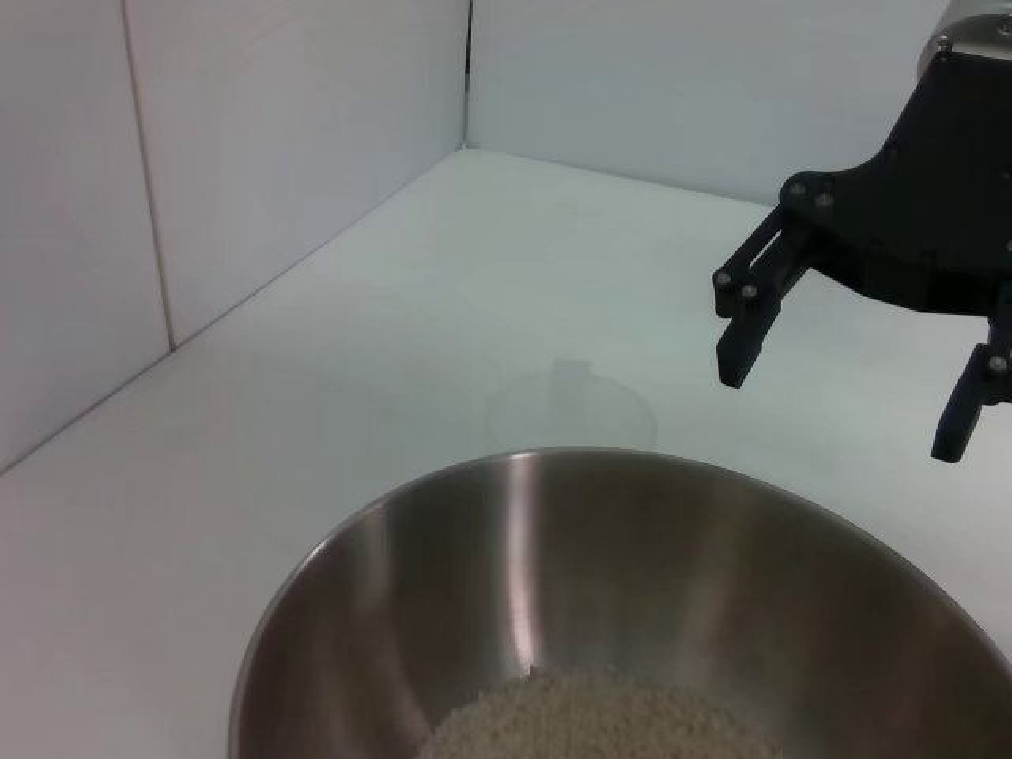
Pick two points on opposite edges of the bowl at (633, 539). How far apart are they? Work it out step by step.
Physical size: about 21.3 cm
Edge pixels: (271, 603), (955, 603)
Apparent size = 955 - 271 = 684 px
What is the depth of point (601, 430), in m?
0.510
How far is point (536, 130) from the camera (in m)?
0.819
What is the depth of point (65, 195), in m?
0.447
